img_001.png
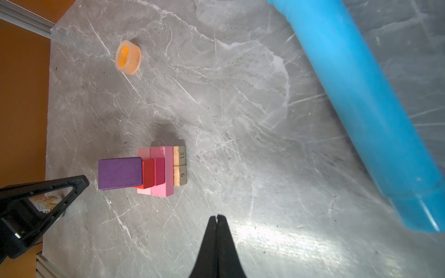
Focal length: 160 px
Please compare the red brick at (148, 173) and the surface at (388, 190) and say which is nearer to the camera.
the surface at (388, 190)
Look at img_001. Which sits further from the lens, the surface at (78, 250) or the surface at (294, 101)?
the surface at (78, 250)
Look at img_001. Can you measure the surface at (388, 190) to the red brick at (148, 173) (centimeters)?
around 20.6cm
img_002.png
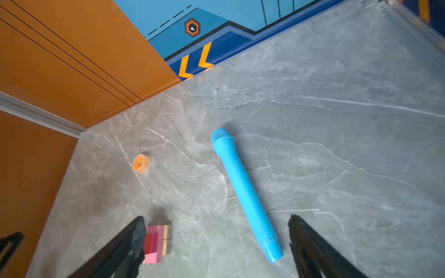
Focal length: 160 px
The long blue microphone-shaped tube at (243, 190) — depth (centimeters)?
around 27.3cm
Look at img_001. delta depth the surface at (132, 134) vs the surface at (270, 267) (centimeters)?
around 12.5cm
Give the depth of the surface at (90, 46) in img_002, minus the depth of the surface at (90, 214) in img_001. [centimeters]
11.2cm
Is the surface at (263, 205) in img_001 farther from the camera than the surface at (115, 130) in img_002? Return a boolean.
false
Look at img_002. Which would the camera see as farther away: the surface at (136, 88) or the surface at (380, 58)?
the surface at (136, 88)
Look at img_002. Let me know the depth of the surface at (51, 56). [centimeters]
around 47.3cm
